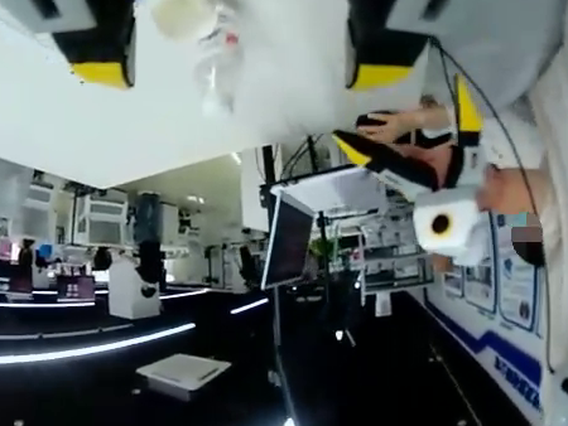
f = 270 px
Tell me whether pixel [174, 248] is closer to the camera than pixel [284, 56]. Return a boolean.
False
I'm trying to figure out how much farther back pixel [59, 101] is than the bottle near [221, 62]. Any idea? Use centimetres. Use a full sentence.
From the camera, pixel [59, 101] is more distant than the bottle near [221, 62] by 11.4 cm.
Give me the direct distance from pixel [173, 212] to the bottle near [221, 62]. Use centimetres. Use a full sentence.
Taking depth into account, pixel [173, 212] and the bottle near [221, 62] are 439.5 cm apart.
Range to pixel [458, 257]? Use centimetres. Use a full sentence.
Looking through the camera, pixel [458, 257] is about 25.1 cm away.
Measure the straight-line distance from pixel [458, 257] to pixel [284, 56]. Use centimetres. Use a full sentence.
The 3D distance between pixel [458, 257] and pixel [284, 56] comes to 39.4 cm.
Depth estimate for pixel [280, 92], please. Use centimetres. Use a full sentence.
The camera sees pixel [280, 92] at a depth of 49.8 cm.
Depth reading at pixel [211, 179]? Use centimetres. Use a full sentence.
The camera depth at pixel [211, 179] is 323.7 cm.
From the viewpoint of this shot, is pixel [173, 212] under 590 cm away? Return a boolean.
True
